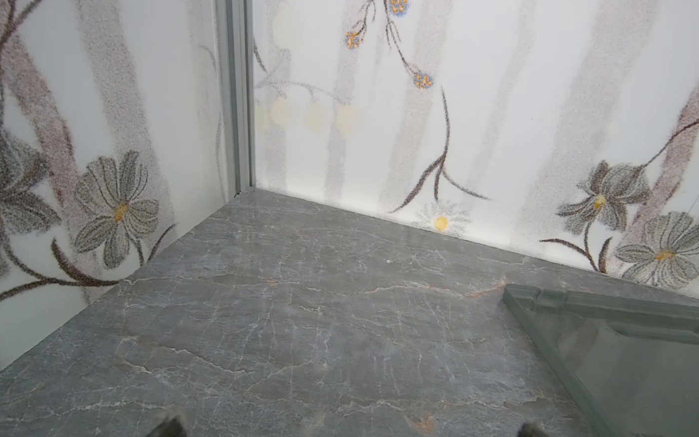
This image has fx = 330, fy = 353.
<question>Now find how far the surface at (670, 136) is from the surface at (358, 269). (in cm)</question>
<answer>About 38.9 centimetres.</answer>
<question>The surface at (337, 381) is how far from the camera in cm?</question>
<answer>About 24.0 centimetres.</answer>
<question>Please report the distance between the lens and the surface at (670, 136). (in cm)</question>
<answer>About 39.8 centimetres.</answer>
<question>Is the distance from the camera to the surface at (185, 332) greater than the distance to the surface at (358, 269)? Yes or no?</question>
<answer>No.</answer>
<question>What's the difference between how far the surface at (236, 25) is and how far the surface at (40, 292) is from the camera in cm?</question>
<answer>About 16.6 centimetres.</answer>
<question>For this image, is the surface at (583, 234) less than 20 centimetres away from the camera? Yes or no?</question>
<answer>No.</answer>
